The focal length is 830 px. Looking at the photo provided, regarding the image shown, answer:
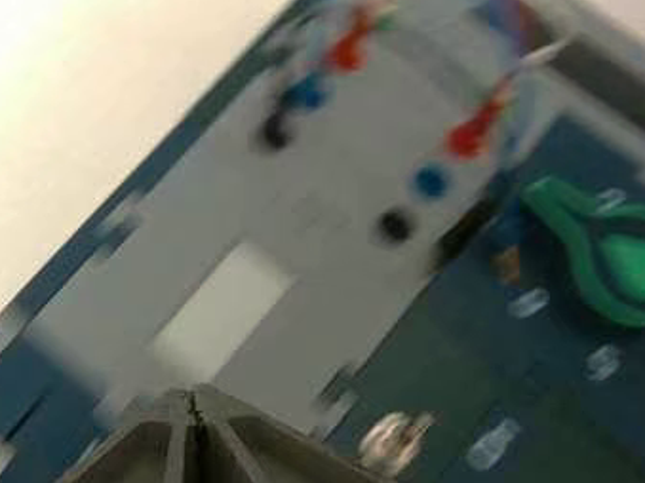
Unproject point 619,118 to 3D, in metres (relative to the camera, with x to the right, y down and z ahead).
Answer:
(0.111, -0.047, 0.353)

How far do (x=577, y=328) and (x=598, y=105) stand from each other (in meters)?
0.095

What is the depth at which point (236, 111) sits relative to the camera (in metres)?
0.323

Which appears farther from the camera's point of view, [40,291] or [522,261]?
[522,261]

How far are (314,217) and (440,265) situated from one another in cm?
4.8

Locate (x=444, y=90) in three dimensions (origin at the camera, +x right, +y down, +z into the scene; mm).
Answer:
(45, -59, 343)

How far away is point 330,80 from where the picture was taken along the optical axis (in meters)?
0.335

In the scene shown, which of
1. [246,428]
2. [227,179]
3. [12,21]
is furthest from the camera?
[12,21]

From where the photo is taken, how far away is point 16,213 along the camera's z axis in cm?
38.0

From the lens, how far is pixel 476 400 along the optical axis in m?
0.304

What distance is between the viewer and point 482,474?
0.970ft

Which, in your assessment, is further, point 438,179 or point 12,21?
point 12,21

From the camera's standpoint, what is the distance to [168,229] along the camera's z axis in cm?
30.1

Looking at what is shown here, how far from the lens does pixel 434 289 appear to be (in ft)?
1.029

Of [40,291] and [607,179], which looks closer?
[40,291]

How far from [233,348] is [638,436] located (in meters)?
0.143

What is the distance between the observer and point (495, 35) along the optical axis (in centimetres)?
35.6

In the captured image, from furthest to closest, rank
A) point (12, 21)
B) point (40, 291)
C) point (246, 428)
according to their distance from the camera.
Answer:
1. point (12, 21)
2. point (40, 291)
3. point (246, 428)

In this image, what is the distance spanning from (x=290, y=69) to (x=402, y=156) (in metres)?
0.056

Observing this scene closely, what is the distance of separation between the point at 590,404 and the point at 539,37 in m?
0.149

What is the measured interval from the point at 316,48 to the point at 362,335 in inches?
4.63

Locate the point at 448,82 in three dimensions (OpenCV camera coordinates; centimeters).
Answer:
(4.7, -6.2, 34.5)

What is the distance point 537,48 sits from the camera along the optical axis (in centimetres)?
36.3
